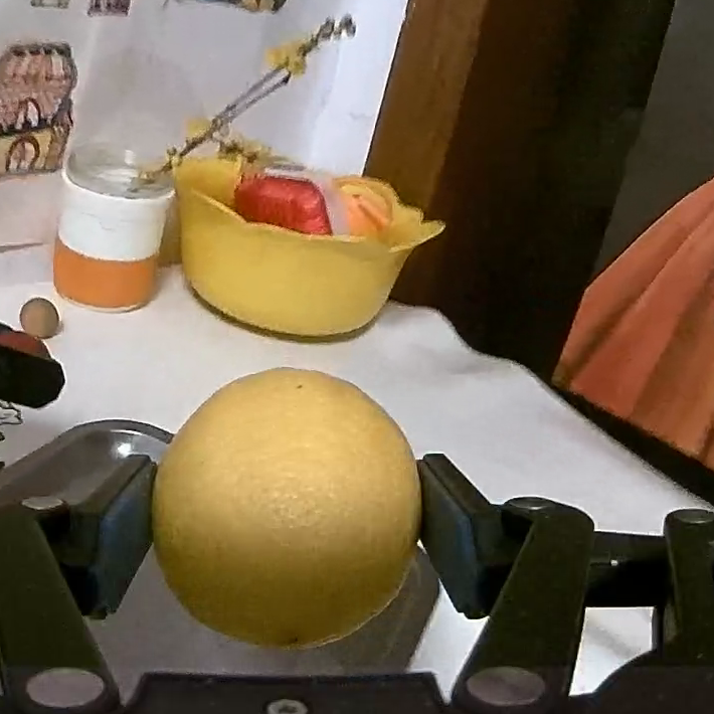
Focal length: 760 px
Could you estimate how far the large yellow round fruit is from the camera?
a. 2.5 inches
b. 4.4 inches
b
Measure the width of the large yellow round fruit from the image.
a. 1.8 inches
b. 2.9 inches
a
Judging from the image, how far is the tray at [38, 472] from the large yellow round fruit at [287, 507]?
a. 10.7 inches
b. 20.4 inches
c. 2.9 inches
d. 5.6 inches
a
